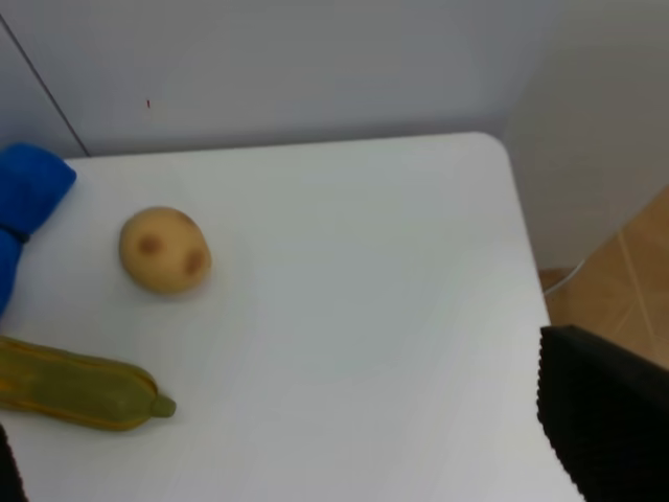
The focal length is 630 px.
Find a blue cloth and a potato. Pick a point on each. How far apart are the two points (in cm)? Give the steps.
Blue cloth: at (26, 204), depth ~ 54.5 cm
Potato: at (163, 250), depth ~ 52.1 cm
Gap across the image ~ 12.8 cm
Depth gap = 54.5 - 52.1 = 2.4 cm
Straight-line distance = sqrt(gap across the image**2 + depth gap**2) = sqrt(12.8**2 + 2.4**2) = 13.0 cm
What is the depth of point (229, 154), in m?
0.61
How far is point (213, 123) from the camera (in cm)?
58.0
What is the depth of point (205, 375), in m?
0.51
